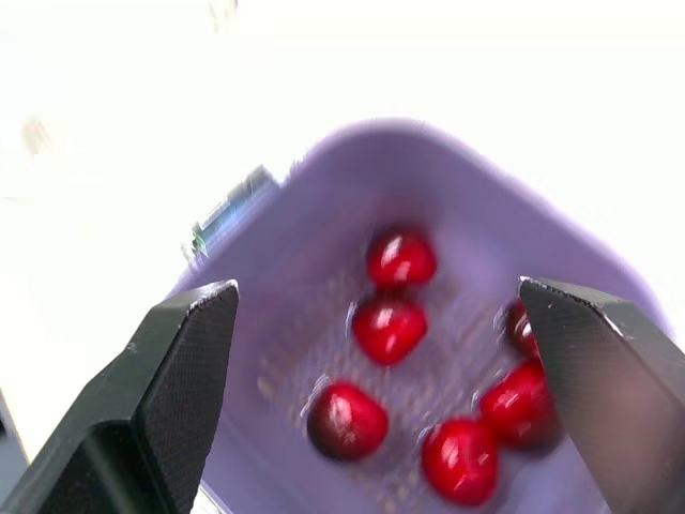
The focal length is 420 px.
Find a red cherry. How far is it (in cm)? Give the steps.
Location: (460, 465)
Opposite edges: (421, 462), (497, 462)
Size in pixels = 497 - 421 = 76 px
True size ≈ 2.9 cm
Depth = focal length · true size / size in pixels = 420 · 2.9 / 76 = 16.0 cm
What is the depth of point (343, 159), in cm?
16.2
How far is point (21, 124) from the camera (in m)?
0.254
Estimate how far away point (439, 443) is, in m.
0.161
